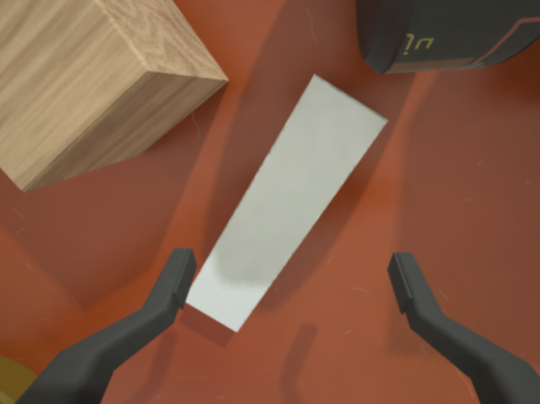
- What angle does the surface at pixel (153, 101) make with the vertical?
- Around 0°
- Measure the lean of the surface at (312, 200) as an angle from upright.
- Around 90°
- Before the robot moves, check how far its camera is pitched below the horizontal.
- Around 65°
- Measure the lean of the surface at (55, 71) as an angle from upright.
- Around 90°
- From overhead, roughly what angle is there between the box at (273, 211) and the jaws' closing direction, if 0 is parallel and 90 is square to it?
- Around 60°
